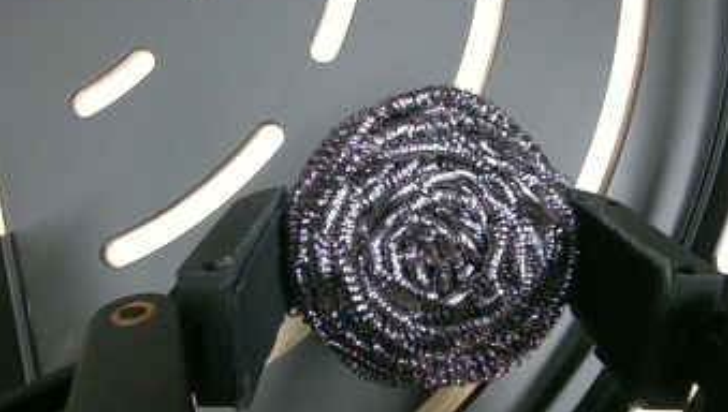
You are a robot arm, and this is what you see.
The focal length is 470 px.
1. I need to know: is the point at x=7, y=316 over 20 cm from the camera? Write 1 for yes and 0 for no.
0
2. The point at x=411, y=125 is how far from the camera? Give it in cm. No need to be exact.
About 7 cm.
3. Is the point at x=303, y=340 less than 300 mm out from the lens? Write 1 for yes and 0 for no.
1
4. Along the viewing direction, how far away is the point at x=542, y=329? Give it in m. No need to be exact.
About 0.07 m.
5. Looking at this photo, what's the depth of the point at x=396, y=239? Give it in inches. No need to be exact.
About 3 in.
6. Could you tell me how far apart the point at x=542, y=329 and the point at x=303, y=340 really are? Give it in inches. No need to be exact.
About 3 in.
